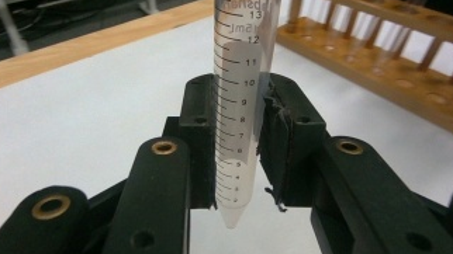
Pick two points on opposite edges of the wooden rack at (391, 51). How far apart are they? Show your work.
True size ≈ 9.1 cm
Endpoints: (379, 95), (406, 5)
Apparent size = √((406 - 379)² + (95 - 5)²) = 94 px
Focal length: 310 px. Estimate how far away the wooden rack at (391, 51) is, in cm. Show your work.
Distance from the camera = focal length × true size / apparent size = 310 × 9.1 / 94 = 30.0 cm
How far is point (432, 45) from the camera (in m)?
0.303
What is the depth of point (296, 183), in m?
0.077
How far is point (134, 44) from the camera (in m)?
0.395
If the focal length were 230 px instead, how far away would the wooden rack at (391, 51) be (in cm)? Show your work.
Distance from the camera = focal length × true size / apparent size = 230 × 9.1 / 94 = 22.3 cm
